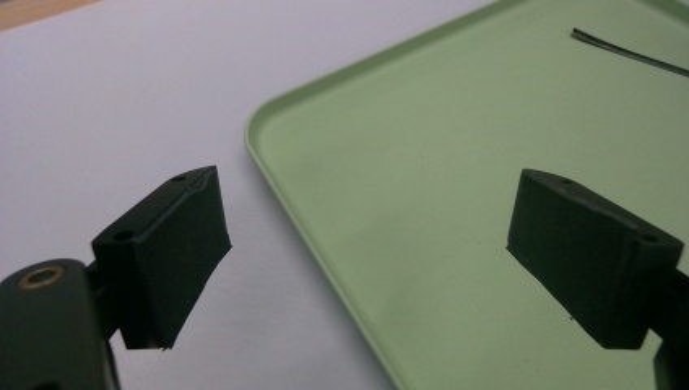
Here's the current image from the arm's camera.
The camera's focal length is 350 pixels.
When the tray at <439, 163> and the spot at pixel <43, 65> are compared by distance to the camera, the closer is the tray at <439, 163>.
The picture puts the spoon handle at <631, 54> at a depth of twenty-nine centimetres.
In camera coordinates, the spot at pixel <151, 186> has a depth of twenty-three centimetres.
The camera sees the bare table at <122, 98> at a depth of twenty-seven centimetres.
From the viewpoint of this photo, the spot at pixel <234, 195> is twenty-two centimetres away.
The spot at pixel <654, 65> sits twenty-eight centimetres from the camera.
